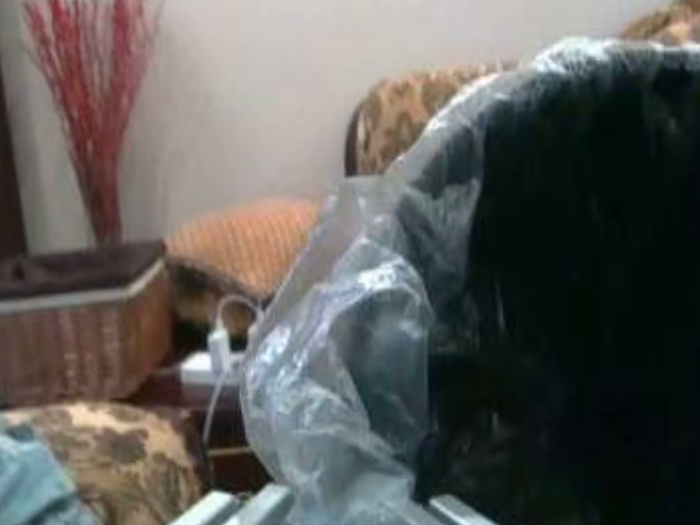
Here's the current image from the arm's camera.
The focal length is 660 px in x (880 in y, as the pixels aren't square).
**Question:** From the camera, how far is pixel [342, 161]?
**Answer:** 205 centimeters

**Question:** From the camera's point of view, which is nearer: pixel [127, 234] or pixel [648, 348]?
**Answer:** pixel [648, 348]

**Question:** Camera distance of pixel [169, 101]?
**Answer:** 201 centimeters

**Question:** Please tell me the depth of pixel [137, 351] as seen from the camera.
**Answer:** 137 centimeters

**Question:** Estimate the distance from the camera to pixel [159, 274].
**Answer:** 150 centimeters

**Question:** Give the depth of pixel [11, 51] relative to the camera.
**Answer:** 198 centimeters

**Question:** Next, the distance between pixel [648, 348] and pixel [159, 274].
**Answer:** 139 centimeters

